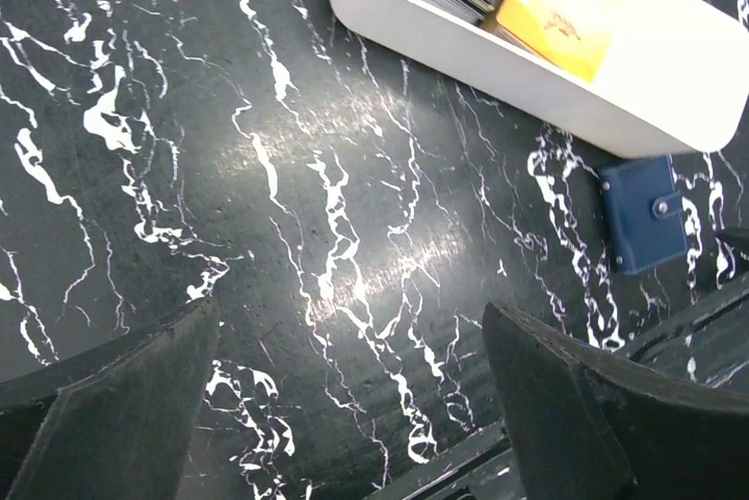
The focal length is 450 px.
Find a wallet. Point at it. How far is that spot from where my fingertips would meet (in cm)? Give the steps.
Where the fingertips would meet: at (347, 308), depth ≈ 14.9 cm
Wallet: at (640, 195), depth ≈ 41.8 cm
Ahead = object depth - fingertip depth = 41.8 - 14.9 = 26.9 cm
Right of the fingertips ≈ 27.0 cm
Down from the fingertips ≈ -7.3 cm
Straight-line distance = √(ahead² + right² + down²) = √(26.9² + 27.0² + (-7.3)²) = 38.8 cm
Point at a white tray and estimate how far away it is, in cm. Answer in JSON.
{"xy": [659, 106], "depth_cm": 42.4}
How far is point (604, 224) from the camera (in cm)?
42.9
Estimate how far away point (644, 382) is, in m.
0.078
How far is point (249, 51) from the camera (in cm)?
32.9
